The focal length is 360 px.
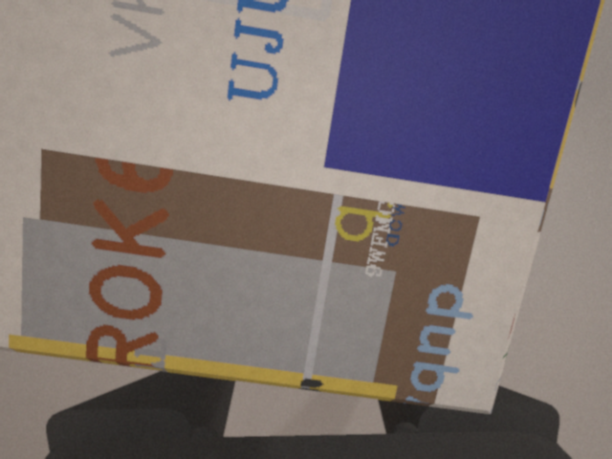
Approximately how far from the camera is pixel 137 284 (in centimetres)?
2.4

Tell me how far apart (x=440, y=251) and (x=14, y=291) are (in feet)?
0.092

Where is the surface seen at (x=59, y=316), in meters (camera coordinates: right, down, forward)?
(-0.016, 0.006, 0.024)

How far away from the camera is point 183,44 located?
2.1 centimetres

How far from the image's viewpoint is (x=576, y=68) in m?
0.022

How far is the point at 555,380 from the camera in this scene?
11.7 centimetres

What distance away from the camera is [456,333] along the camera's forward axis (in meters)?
0.025

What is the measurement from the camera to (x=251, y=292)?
2.4cm

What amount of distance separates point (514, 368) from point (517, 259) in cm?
11.5

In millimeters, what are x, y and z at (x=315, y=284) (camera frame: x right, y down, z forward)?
(1, 4, 24)

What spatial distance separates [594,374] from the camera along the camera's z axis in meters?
0.117

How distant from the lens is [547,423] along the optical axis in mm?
67

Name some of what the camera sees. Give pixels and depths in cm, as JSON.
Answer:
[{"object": "box", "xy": [283, 185], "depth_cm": 2.3}]
